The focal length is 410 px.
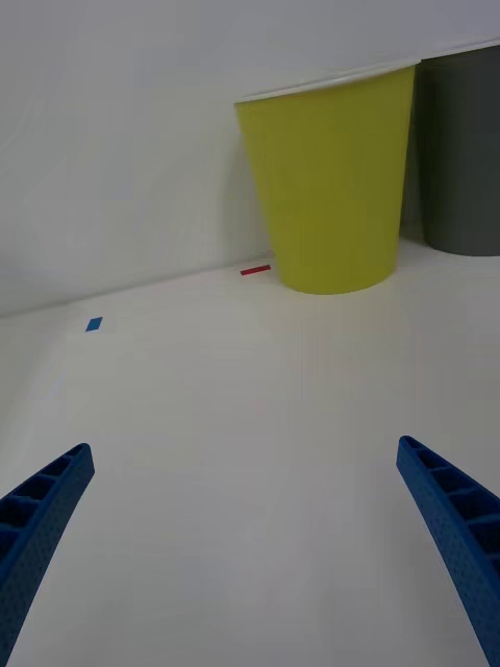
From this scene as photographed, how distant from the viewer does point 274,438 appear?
1.071ft

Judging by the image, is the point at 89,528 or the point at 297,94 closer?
the point at 89,528

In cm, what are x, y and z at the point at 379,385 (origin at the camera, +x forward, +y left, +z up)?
(35.6, -11.4, -4.3)

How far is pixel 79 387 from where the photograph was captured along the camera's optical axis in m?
0.455

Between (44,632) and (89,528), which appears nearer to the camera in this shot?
(44,632)

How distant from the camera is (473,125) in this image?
438mm

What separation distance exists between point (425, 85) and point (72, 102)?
43.6 centimetres

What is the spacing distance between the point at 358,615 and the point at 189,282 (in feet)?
1.677

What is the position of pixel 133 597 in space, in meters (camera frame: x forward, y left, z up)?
(0.233, 0.066, -0.151)

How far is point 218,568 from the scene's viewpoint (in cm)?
23.9

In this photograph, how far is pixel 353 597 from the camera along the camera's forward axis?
0.210m

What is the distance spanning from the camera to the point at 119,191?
1.932 ft

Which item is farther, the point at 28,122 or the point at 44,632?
the point at 28,122

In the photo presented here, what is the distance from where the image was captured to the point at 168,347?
487mm

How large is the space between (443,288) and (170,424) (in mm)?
343

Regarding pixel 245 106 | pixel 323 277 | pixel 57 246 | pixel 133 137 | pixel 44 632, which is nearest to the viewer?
pixel 44 632

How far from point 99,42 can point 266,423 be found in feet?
1.645

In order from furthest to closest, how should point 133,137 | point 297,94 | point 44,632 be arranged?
point 133,137
point 297,94
point 44,632

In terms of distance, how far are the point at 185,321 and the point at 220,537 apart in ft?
1.042

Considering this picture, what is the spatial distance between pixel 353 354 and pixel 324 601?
233 mm

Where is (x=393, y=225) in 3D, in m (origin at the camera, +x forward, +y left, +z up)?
(0.487, -0.173, 0.132)

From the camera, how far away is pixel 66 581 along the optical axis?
0.251 metres

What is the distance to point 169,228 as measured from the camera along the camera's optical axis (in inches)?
24.54
